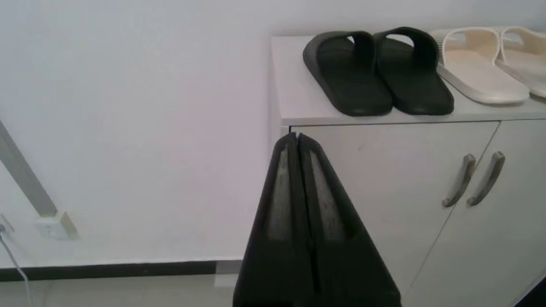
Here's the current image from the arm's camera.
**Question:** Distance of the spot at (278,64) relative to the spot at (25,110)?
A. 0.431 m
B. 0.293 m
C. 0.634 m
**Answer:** A.

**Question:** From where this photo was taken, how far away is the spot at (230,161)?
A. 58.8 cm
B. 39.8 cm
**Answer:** A.

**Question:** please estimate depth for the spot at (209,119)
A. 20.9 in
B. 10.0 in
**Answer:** A.

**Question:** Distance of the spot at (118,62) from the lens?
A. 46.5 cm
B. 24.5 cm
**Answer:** A.

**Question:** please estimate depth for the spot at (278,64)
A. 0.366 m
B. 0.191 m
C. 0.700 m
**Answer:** A.

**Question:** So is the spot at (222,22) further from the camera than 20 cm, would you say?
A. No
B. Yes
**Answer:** B.

